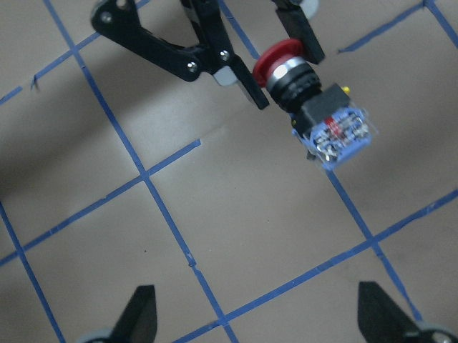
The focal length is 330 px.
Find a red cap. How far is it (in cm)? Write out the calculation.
Position in the image: (287, 49)
Edges: (254, 77), (299, 40)
Size in the image = √((299 − 254)² + (77 − 40)²) = 58 px
Physical size ≈ 4.8 cm
Depth = focal length × physical size / size in the image = 330 × 4.8 / 58 = 27.3 cm
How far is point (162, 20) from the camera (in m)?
0.516
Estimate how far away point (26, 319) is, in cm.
53.2
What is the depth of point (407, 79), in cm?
45.5
